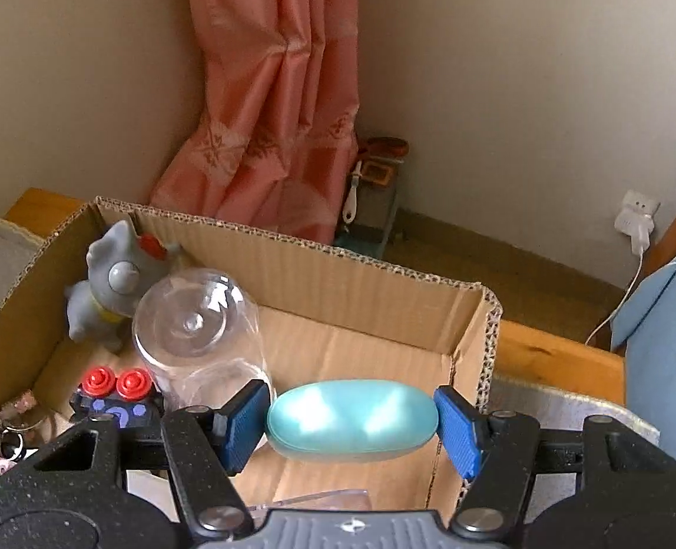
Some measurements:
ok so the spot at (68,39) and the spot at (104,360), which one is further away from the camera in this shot The spot at (68,39).
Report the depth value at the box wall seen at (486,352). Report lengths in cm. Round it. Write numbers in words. Nineteen centimetres.
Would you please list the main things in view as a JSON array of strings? ["gripper", "teal oval case", "cardboard box", "grey animal figure", "clear plastic container", "dark item with two red rose-shaped tops", "pink curtain", "white plug and cable"]
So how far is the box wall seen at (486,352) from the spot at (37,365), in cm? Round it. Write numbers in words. Twenty-six centimetres.
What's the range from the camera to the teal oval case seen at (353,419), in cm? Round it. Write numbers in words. Twelve centimetres.
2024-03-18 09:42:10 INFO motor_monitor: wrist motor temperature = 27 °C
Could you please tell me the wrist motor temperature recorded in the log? 27 °C
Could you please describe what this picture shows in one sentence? A gripper with blue pads holds a shiny teal oval case over an open cardboard box containing a grey animal figure, a clear plastic container and other small items, with a pink curtain behind it.
